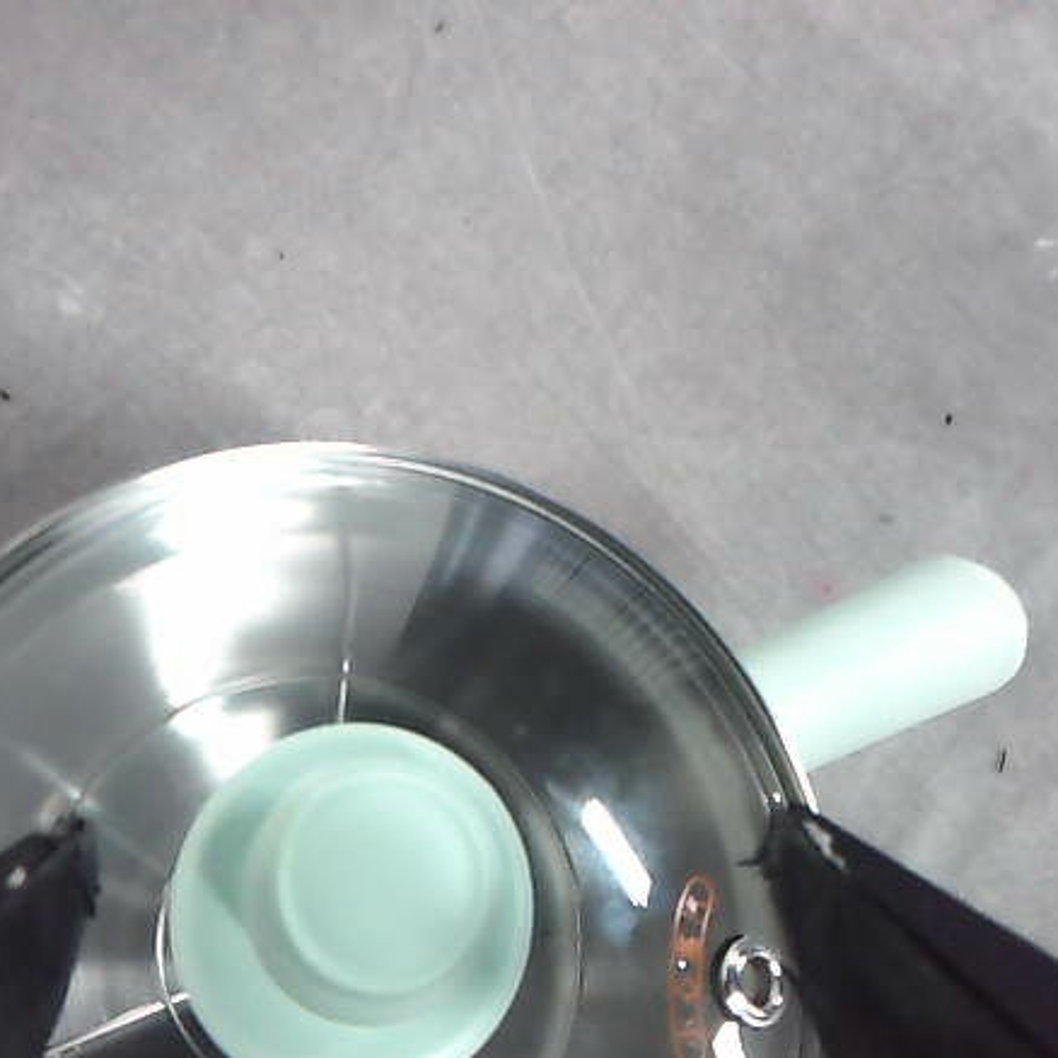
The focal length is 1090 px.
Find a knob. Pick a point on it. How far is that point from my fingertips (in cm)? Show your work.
Where the fingertips would meet: at (442, 844), depth ≈ 12.3 cm
Knob: at (351, 907), depth ≈ 12.8 cm
Ahead = object depth - fingertip depth = 12.8 - 12.3 = 0.5 cm
Right of the fingertips ≈ -1.1 cm
Down from the fingertips ≈ 0.8 cm
Straight-line distance = √(ahead² + right² + down²) = √(0.5² + (-1.1)² + 0.8²) = 1.4 cm
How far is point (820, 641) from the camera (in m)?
0.228
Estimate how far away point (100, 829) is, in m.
0.186
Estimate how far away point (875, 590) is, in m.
0.239
